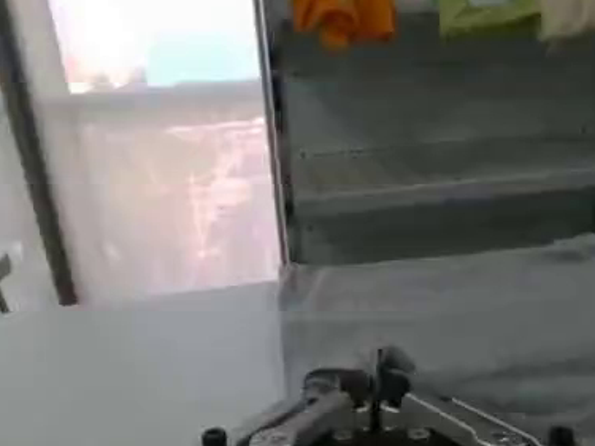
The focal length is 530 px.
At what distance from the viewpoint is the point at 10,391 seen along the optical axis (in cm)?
36.6

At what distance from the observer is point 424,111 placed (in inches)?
54.40

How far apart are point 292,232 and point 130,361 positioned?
1.882 ft

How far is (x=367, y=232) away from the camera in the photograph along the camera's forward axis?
1.422m

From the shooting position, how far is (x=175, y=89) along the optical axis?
1.543 m

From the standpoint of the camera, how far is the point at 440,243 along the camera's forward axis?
145.0 centimetres

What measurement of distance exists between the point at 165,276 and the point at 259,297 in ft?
4.238

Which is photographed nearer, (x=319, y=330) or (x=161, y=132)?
(x=319, y=330)

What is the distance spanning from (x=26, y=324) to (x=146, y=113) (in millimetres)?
1186

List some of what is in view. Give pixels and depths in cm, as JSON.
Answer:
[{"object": "grey cloth", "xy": [592, 321], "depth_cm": 36.9}]

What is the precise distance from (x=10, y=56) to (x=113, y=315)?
4.355 feet

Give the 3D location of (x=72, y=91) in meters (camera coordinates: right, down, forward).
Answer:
(-0.630, -0.368, 1.548)

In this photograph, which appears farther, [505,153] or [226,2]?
[226,2]

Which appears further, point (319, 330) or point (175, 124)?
point (175, 124)

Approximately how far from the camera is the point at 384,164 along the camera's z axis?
1.244 m

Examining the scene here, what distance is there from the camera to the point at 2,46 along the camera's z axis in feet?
4.933

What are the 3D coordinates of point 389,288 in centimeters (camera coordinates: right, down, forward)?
(8.2, 5.8, 45.9)

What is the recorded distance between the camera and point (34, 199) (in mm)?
1610
